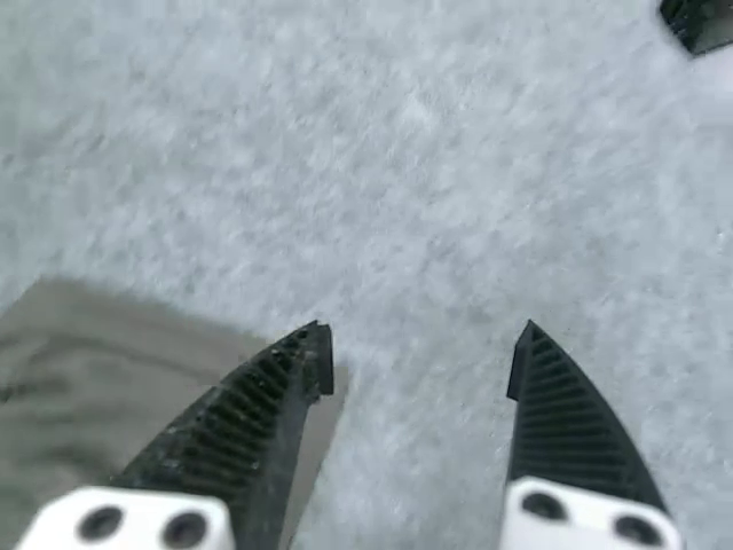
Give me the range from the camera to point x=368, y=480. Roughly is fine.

Point x=368, y=480 sits about 21 centimeters away.

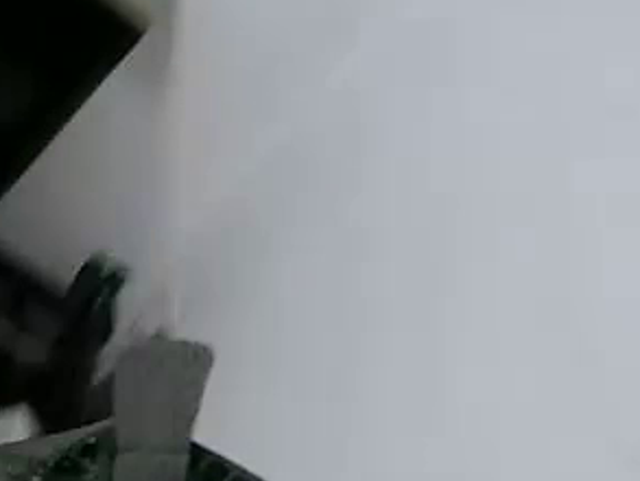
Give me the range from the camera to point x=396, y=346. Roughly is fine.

Point x=396, y=346 sits about 89 centimeters away.

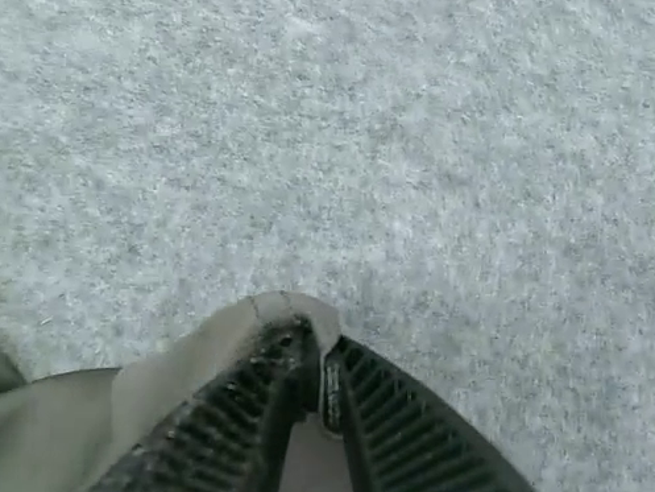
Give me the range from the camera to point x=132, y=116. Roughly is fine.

Point x=132, y=116 sits about 22 centimeters away.

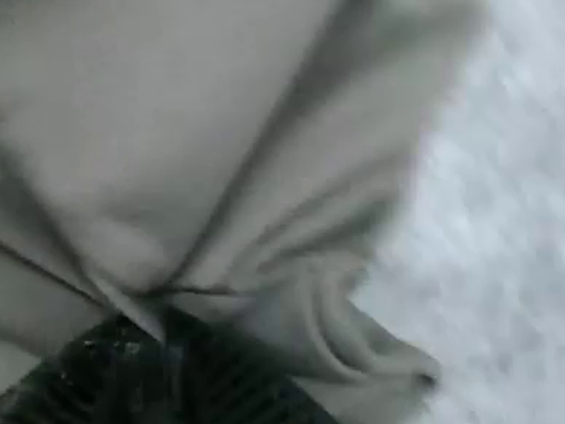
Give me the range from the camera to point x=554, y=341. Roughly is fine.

Point x=554, y=341 sits about 15 centimeters away.

